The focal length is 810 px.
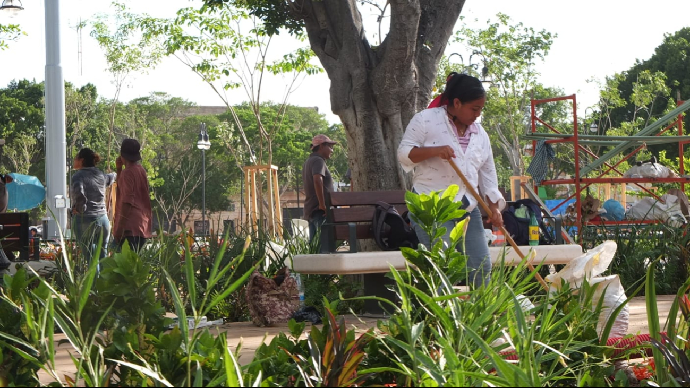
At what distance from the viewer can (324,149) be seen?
8633mm

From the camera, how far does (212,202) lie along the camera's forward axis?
59.1 m

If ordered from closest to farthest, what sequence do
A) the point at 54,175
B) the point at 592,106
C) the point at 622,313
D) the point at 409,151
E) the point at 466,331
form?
the point at 466,331 → the point at 622,313 → the point at 409,151 → the point at 54,175 → the point at 592,106

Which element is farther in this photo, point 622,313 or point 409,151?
point 409,151

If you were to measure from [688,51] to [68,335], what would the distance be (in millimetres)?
49752

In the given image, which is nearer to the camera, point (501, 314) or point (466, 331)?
point (466, 331)

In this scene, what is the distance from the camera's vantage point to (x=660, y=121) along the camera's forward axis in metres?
15.2

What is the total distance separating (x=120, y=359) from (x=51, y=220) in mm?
18612

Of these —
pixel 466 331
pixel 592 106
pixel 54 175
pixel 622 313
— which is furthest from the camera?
pixel 592 106

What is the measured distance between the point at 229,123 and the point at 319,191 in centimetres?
4338

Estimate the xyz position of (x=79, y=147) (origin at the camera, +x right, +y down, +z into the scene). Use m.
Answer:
(-12.96, -2.28, 39.44)

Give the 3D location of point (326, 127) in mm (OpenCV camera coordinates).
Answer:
(-1474, -5420, 66000)

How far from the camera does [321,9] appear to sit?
829 centimetres

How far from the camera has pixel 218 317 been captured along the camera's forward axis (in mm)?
6449

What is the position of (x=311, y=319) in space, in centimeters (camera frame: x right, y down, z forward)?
(-25, 94, 605)

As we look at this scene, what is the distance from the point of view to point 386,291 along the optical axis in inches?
265

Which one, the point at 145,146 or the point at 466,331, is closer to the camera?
the point at 466,331

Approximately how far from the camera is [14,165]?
4444 centimetres

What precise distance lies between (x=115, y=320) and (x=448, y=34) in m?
6.71

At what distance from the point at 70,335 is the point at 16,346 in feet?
2.09

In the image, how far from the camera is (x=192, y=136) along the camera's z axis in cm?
6122

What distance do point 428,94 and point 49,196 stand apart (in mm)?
11812

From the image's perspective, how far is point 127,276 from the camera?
2186 millimetres
